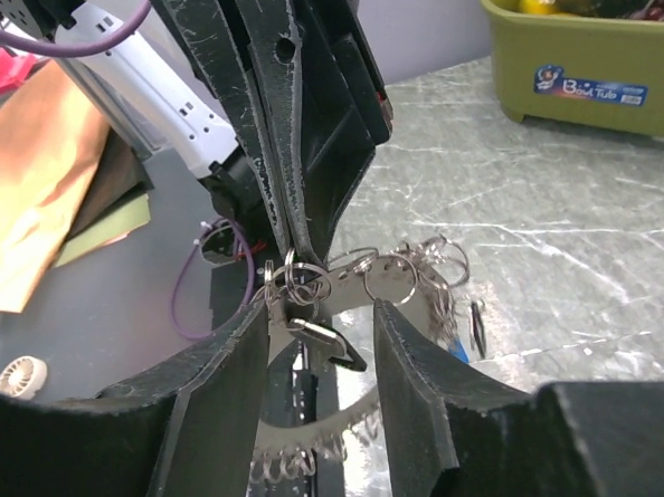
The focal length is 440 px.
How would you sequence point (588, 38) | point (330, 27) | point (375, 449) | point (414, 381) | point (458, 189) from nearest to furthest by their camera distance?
1. point (414, 381)
2. point (330, 27)
3. point (375, 449)
4. point (588, 38)
5. point (458, 189)

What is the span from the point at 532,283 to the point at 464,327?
3.58 inches

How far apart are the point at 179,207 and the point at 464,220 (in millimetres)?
450

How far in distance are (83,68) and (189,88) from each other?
32.6 centimetres

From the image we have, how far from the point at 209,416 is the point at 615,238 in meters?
0.524

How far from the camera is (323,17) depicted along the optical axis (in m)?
0.186

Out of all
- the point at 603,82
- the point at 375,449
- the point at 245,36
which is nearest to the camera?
the point at 245,36

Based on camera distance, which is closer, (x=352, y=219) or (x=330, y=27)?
(x=330, y=27)

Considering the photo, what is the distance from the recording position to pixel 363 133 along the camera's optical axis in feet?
0.668

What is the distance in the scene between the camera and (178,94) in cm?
47.3

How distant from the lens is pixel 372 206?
608mm

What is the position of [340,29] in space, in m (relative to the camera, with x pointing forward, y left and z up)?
(0.188, -0.004, 0.094)

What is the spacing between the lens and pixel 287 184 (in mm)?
162

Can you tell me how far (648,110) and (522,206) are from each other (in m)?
0.168

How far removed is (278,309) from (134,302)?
53.4cm

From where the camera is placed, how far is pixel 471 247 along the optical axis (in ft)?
1.727

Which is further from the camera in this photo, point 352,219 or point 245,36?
point 352,219

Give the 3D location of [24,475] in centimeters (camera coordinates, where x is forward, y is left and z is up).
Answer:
(3.9, 2.8, -2.0)

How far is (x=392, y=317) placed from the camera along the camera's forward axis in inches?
4.78

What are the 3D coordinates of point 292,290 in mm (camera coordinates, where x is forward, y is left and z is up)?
(163, 15, -16)

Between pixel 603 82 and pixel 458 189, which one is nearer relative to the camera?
pixel 603 82

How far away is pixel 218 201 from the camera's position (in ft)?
1.750

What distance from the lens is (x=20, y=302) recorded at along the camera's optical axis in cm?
66.0
